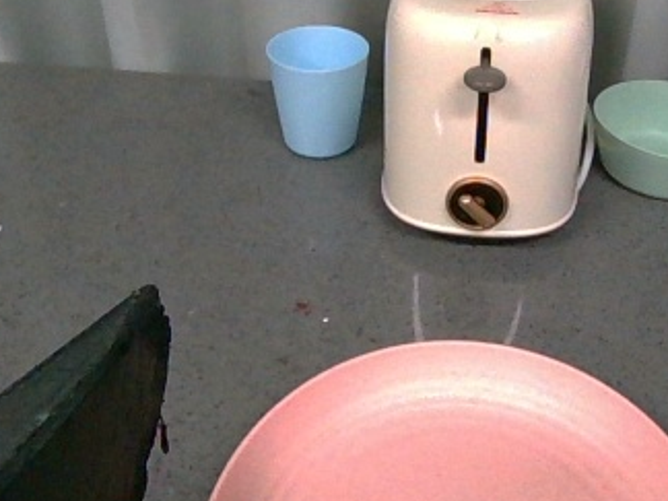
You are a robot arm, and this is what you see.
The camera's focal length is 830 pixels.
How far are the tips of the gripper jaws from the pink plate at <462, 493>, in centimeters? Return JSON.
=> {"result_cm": 32.7}
